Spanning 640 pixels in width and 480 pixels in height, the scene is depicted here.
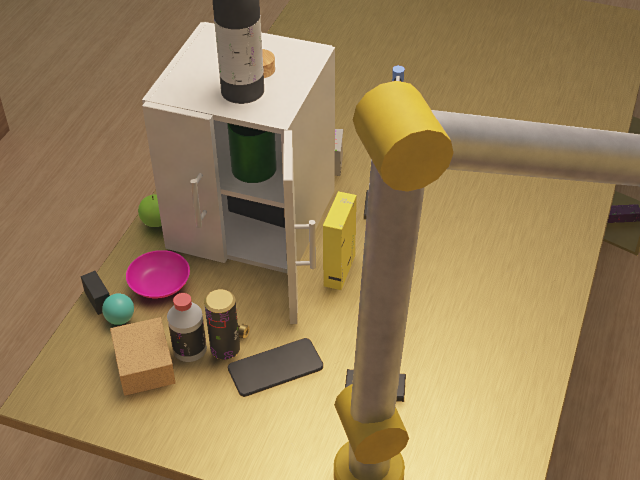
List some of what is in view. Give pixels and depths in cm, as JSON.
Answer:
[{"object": "bottle", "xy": [186, 329], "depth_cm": 175.6}, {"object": "phone", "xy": [275, 367], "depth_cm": 179.7}]

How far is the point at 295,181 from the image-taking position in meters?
1.835

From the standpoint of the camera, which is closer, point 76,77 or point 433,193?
point 433,193

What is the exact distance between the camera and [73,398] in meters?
1.764

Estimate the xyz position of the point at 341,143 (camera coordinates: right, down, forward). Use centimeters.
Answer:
(4.5, -20.1, 213.6)

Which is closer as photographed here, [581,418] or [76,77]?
[581,418]

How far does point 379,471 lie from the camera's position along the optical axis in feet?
5.200

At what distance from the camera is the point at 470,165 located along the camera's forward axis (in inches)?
46.71

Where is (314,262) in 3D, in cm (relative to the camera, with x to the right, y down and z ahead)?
(-1.0, 3.9, 179.7)

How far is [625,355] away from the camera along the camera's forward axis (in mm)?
2959

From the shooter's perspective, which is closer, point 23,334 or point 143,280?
point 143,280

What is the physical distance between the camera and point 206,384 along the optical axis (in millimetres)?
1782

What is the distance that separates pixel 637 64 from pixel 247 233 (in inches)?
41.98

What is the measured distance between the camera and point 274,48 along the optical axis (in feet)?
6.187

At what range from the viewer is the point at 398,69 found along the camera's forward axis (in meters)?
1.850

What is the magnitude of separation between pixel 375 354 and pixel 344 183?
0.814 meters

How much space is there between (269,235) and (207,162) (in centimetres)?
26.9

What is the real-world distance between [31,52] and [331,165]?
239.2 centimetres
